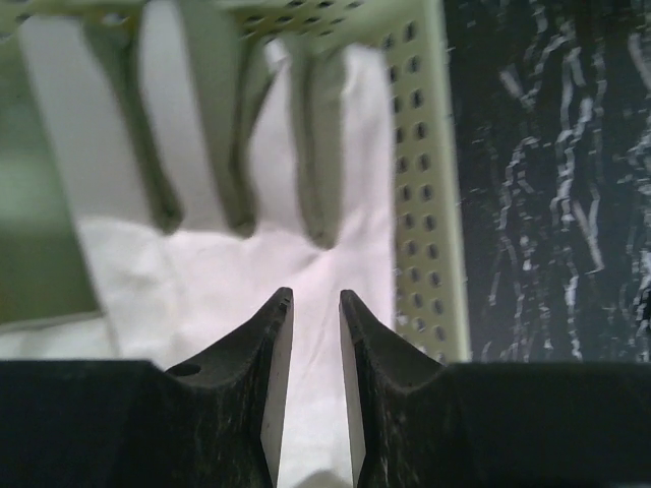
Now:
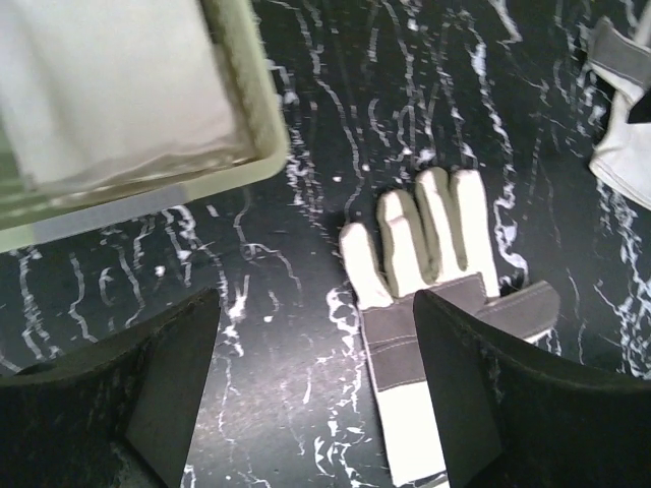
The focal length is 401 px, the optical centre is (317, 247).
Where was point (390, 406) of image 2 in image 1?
out of view
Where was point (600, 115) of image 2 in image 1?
[645, 327]
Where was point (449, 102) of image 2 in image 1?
[544, 334]
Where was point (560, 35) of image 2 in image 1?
[629, 261]
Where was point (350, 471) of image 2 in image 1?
out of view
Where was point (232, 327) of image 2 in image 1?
out of view
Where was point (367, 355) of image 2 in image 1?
out of view
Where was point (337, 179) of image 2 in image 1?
hidden
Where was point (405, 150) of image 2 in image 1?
hidden
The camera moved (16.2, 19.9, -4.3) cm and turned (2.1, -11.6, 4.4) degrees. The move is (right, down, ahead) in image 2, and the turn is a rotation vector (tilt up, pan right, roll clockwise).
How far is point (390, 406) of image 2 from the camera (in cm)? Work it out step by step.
In image 1: out of view, so can't triangulate
Depth ≈ 34.4 cm
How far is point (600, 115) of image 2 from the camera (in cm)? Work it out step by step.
In image 1: (645, 327)
Lens distortion: small
With the camera's turn undone = (645, 327) rotated by (-2.1, 11.6, -4.4) degrees = (822, 328)
Shift in x = 822 - 600 = 222 px
Pixels from centre = 822 - 317 = 505 px
Depth = (focal length · move right - pixels from centre · move ahead) / shift = (401 · 16.2 - 505 · (-4.3)) / 222 = (6496.2 - (-2171.5)) / 222 = 8667.7 / 222 = 39.0 cm
